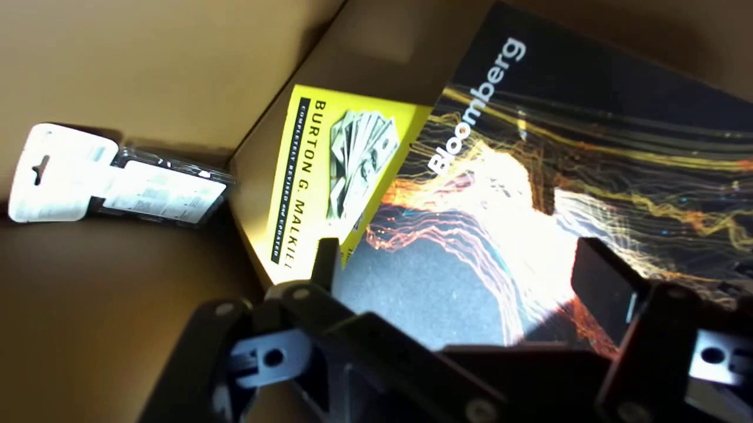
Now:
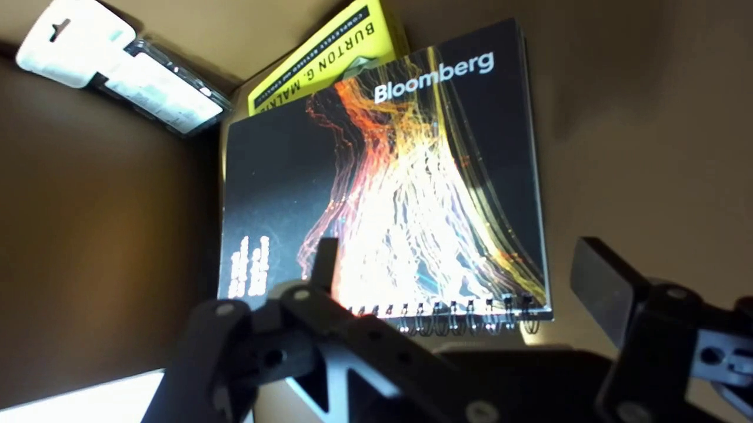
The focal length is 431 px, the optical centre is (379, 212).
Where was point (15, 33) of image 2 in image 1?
[2, 189]
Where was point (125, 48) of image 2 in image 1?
[111, 163]
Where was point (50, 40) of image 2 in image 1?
[36, 183]
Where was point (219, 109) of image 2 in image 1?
[222, 186]
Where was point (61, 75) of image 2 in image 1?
[58, 213]
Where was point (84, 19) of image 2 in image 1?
[62, 149]
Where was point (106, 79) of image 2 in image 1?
[102, 200]
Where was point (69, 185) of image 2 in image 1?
[109, 319]
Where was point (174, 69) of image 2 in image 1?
[166, 165]
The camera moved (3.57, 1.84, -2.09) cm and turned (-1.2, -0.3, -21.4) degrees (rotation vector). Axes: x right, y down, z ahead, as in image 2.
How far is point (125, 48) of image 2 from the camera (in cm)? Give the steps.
Same point in image 1: (111, 163)
Lens distortion: small
With the camera's turn undone = (111, 163) rotated by (1.2, 0.3, 21.4) degrees = (151, 60)
Parallax in x = 151 - 125 = 26 px
Pixels from centre = 151 - 379 = -228 px
Depth = (focal length * move right - pixels from centre * move ahead) / parallax = (431 * 3.57 - (-228) * (-2.09)) / 26 = (1538.67 - 476.52) / 26 = 1062.15 / 26 = 40.9 cm
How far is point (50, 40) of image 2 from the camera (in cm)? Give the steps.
Same point in image 1: (36, 183)
Lens distortion: small
With the camera's turn undone = (36, 183) rotated by (1.2, 0.3, 21.4) degrees = (74, 51)
Parallax in x = 74 - 50 = 24 px
Pixels from centre = 74 - 379 = -305 px
Depth = (focal length * move right - pixels from centre * move ahead) / parallax = (431 * 3.57 - (-305) * (-2.09)) / 24 = (1538.67 - 637.45) / 24 = 901.22 / 24 = 37.6 cm
